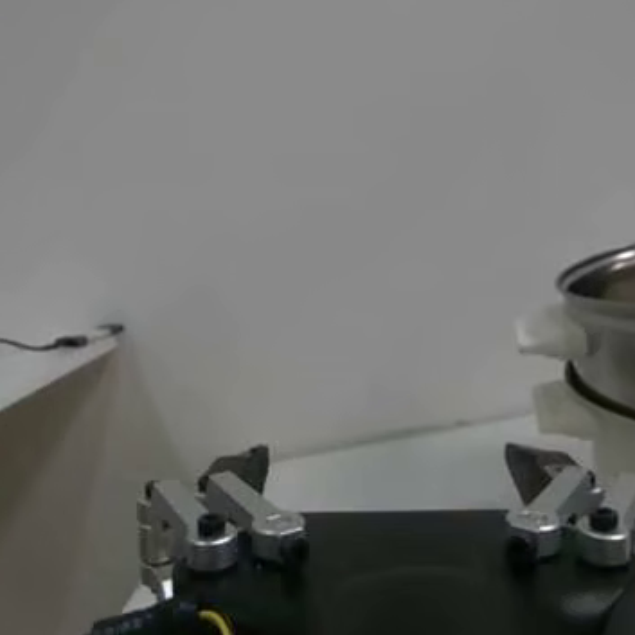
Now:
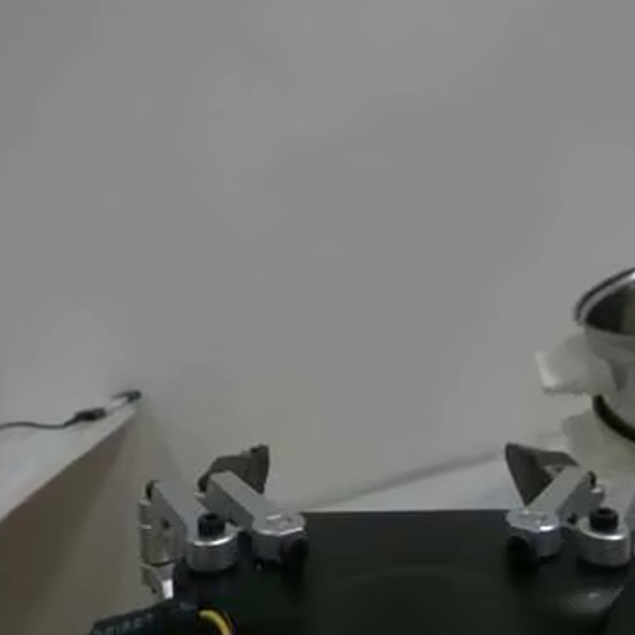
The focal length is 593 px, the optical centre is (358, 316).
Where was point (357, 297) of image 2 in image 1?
[348, 254]
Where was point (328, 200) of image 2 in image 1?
[330, 154]
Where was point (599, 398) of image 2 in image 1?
[570, 364]
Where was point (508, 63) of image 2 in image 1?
[523, 37]
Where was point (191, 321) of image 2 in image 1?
[181, 260]
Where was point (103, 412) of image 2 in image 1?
[85, 340]
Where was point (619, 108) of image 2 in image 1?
[627, 95]
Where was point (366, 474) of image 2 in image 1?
[338, 429]
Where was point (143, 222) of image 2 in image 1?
[143, 155]
